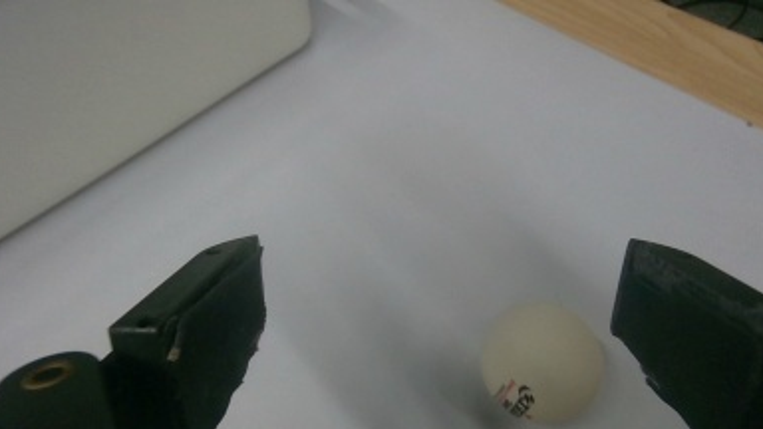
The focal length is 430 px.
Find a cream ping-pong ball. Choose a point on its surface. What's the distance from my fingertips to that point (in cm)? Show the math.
Where the fingertips would meet: pixel (428, 263), depth ≈ 11.2 cm
Cream ping-pong ball: pixel (543, 352), depth ≈ 13.3 cm
Forward = object depth - fingertip depth = 13.3 - 11.2 = 2.1 cm
Right of the fingertips ≈ 3.7 cm
Down from the fingertips ≈ 2.9 cm
Straight-line distance = √(forward² + right² + down²) = √(2.1² + 3.7² + 2.9²) = 5.1 cm
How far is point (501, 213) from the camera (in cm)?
20.4
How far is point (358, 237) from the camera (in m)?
0.20
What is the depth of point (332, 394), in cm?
16.7
